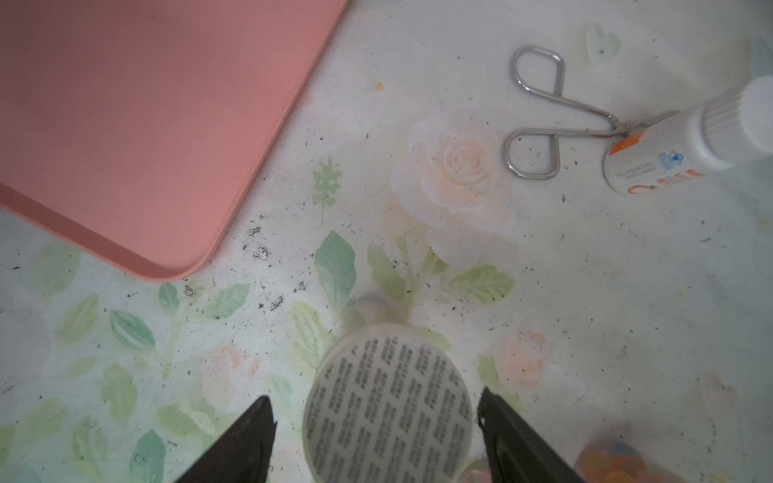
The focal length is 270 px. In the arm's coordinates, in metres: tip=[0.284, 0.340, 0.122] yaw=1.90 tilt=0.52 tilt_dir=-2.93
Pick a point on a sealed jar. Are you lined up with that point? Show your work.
Sealed jar: pixel (389, 368)
Where the gripper would land: (381, 406)
Offset right in the image ≈ 0.003 m
Offset up in the image ≈ 0.014 m
Image right, in the arm's axes = (cos(yaw), sin(yaw)) = (cos(1.90), sin(1.90)) = (-0.323, 0.946)
Image up, in the arm's axes = (-sin(yaw), cos(yaw)) = (-0.946, -0.323)
Move = offset right * image right + offset up * image up = 0.003 * (-0.323, 0.946) + 0.014 * (-0.946, -0.323) = (-0.014, -0.002) m
Goal = tip + move = (0.284, 0.340) + (-0.014, -0.002) = (0.270, 0.338) m
Distance to move = sqrt((-0.014)^2 + (-0.002)^2) = 0.014 m
Lined up (within 0.02 m)? 0.014 < 0.02, so yes
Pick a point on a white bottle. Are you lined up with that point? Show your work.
White bottle: pixel (668, 142)
Where the gripper would land: (381, 406)
Offset right in the image ≈ 0.192 m
Offset up in the image ≈ 0.123 m
Image right, in the arm's axes = (cos(yaw), sin(yaw)) = (cos(1.90), sin(1.90)) = (-0.323, 0.946)
Image up, in the arm's axes = (-sin(yaw), cos(yaw)) = (-0.946, -0.323)
Move = offset right * image right + offset up * image up = 0.192 * (-0.323, 0.946) + 0.123 * (-0.946, -0.323) = (-0.178, 0.142) m
Goal = tip + move = (0.284, 0.340) + (-0.178, 0.142) = (0.106, 0.482) m
Distance to move = sqrt((-0.178)^2 + 0.142^2) = 0.228 m
Lined up (within 0.02 m)? 0.228 >= 0.02, so no
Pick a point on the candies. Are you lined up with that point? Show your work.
Candies: pixel (619, 460)
Where the gripper would land: (381, 406)
Offset right in the image ≈ 0.182 m
Offset up in the image ≈ -0.082 m
Image right, in the arm's axes = (cos(yaw), sin(yaw)) = (cos(1.90), sin(1.90)) = (-0.323, 0.946)
Image up, in the arm's axes = (-sin(yaw), cos(yaw)) = (-0.946, -0.323)
Move = offset right * image right + offset up * image up = 0.182 * (-0.323, 0.946) + (-0.082) * (-0.946, -0.323) = (0.019, 0.199) m
Goal = tip + move = (0.284, 0.340) + (0.019, 0.199) = (0.303, 0.539) m
Distance to move = sqrt(0.019^2 + 0.199^2) = 0.200 m
Lined up (within 0.02 m)? 0.200 >= 0.02, so no
